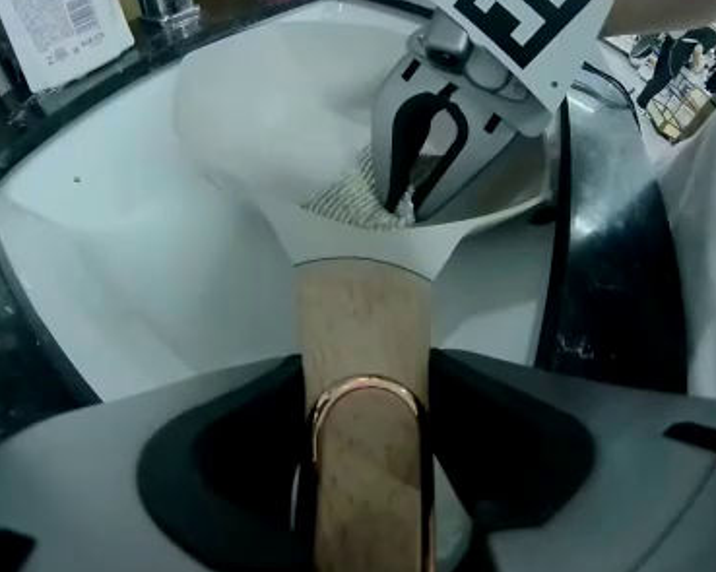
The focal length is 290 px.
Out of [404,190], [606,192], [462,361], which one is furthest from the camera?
[404,190]

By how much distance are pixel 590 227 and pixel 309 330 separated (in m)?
0.153

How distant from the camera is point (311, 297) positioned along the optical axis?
0.357ft

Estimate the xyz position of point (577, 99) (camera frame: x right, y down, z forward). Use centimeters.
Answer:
(21.1, -16.3, 20.0)

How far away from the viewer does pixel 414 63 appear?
15.6 cm

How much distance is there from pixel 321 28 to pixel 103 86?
0.760 ft

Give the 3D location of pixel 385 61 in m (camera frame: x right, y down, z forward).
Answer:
(0.030, -0.239, 0.254)

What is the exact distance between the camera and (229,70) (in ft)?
0.650

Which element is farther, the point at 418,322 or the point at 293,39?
the point at 293,39

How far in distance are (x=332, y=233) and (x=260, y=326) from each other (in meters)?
0.083

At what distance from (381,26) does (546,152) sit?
245 mm

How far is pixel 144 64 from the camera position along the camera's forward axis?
151 mm

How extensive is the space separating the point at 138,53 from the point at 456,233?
10.56 inches

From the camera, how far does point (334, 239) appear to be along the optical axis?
11.8cm

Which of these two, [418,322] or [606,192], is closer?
[418,322]

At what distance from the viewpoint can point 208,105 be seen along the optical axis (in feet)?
0.595

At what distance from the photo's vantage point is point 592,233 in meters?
0.133

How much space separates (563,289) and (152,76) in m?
0.305

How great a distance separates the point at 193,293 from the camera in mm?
169

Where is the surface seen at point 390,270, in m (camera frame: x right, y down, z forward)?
(0.012, -0.006, 0.111)

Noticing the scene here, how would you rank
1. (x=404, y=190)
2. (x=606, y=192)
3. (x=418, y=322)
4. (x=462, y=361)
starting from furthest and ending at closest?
1. (x=404, y=190)
2. (x=606, y=192)
3. (x=418, y=322)
4. (x=462, y=361)

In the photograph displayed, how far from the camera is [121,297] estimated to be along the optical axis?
159 mm

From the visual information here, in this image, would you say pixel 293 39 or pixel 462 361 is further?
pixel 293 39
